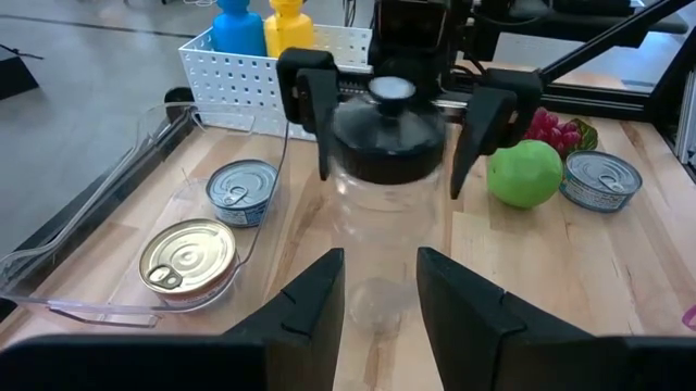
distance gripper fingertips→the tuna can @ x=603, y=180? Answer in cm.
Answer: 43.8 cm
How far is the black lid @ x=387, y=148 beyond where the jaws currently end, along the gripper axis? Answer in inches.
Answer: 3.3 in
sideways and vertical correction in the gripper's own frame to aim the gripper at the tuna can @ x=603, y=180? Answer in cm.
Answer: 29.8 cm right, then 7.0 cm down
